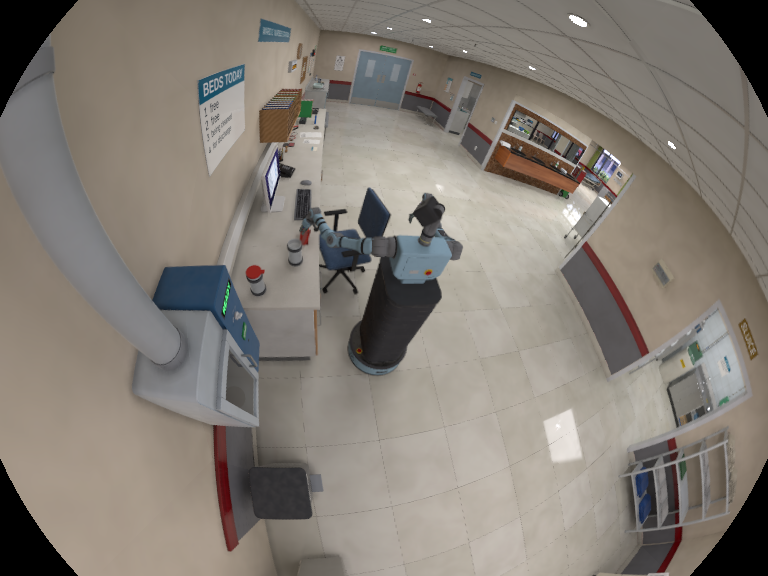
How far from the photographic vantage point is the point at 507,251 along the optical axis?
3779 millimetres

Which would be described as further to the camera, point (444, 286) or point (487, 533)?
point (444, 286)

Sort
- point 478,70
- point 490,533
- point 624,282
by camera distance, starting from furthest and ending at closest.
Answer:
point 478,70 → point 624,282 → point 490,533

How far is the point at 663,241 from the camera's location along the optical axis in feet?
5.927

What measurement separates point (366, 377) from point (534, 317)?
7.960 ft

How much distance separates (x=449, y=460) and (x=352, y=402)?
1.009 metres

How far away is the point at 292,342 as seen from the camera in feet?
5.793

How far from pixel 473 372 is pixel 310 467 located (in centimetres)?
177.3

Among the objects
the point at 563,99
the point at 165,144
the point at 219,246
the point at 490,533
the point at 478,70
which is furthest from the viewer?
the point at 478,70

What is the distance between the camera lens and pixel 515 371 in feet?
8.119

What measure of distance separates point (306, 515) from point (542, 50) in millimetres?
3931

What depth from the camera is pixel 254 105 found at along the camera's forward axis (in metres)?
1.427

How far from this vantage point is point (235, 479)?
3.230 ft

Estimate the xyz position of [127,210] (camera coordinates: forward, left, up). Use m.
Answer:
(0.417, 0.710, 0.214)

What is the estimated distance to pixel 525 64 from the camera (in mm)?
2297

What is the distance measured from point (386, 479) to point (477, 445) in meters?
0.896

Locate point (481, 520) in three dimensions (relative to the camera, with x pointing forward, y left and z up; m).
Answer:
(1.455, -0.868, -2.071)

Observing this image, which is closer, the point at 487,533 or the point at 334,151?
the point at 487,533

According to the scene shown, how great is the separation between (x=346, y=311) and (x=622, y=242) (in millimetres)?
3958

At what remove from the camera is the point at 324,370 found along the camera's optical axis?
2088 mm

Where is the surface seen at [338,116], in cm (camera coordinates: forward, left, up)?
(621.4, 134.5, 506.8)

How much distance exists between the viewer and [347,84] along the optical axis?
6.869 m

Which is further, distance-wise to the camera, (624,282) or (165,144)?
(624,282)
